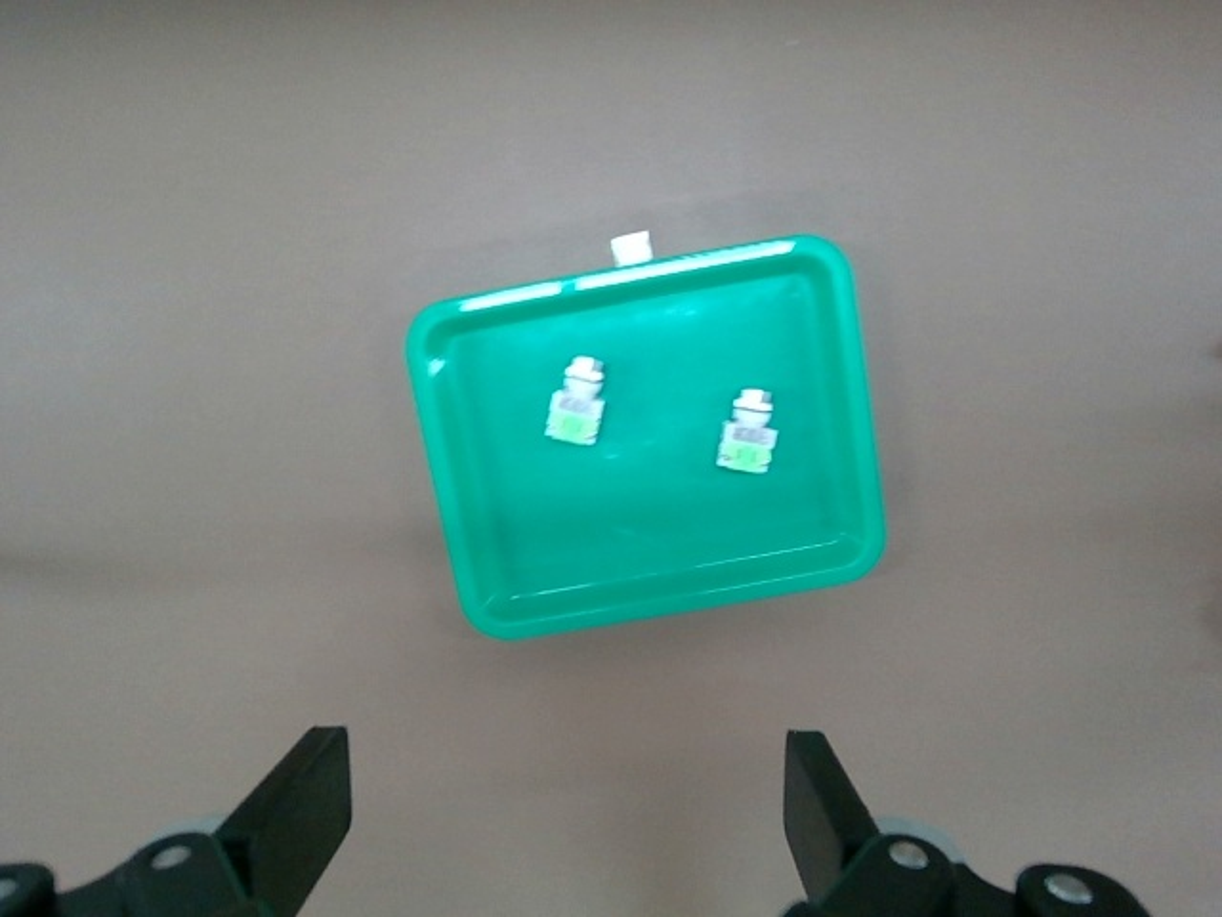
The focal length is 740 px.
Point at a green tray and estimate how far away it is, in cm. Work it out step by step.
Location: (625, 526)
Edges: (433, 477), (868, 401)
Apparent size = √((868 − 433)² + (477 − 401)²) = 442 px
Real size ≈ 33.0 cm
Depth = focal length × real size ÷ apparent size = 740 × 33.0 ÷ 442 = 55.2 cm
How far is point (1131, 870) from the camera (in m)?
0.639
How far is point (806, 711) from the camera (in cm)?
61.7
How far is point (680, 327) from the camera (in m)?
0.567
